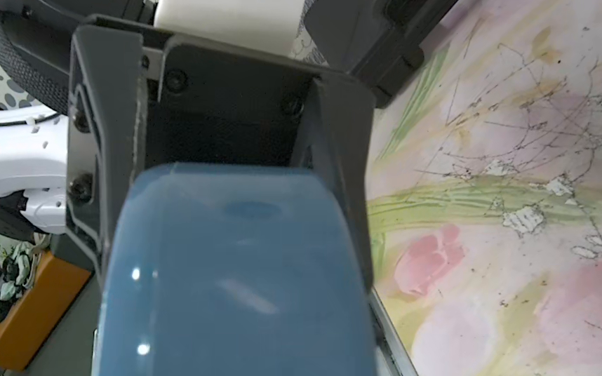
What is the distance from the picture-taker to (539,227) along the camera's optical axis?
0.363 m

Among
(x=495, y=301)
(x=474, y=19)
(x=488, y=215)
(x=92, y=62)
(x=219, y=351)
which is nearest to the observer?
(x=219, y=351)

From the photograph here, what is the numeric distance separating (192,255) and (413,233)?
387mm

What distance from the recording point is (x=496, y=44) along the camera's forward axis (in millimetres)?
472

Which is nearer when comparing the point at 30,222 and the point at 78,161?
the point at 78,161

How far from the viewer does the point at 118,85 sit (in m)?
0.127

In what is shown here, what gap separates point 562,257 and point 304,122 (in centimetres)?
25.3

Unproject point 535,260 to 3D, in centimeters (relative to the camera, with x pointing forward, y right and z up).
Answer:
(35.3, 15.9, -5.0)

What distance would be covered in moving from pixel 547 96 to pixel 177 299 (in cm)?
40.5

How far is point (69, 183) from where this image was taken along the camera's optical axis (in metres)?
0.149

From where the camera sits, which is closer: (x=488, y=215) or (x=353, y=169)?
(x=353, y=169)

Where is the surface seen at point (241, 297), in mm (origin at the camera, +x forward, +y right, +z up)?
(68, -9, -15)

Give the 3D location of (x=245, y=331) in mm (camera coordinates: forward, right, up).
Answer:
(66, -8, -19)

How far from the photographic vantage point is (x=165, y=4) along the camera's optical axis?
0.503 ft

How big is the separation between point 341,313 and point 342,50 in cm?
49.5

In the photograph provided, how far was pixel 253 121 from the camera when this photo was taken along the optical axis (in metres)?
0.167

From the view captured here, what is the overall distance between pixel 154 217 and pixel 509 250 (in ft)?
1.128

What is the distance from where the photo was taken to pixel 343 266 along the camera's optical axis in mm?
75

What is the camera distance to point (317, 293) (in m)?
0.071

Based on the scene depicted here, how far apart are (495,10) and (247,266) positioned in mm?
486

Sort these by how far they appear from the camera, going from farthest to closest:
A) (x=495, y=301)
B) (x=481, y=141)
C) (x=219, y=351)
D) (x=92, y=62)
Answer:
(x=481, y=141) > (x=495, y=301) > (x=92, y=62) > (x=219, y=351)

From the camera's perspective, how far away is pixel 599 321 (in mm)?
308

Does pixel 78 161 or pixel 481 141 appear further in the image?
pixel 481 141
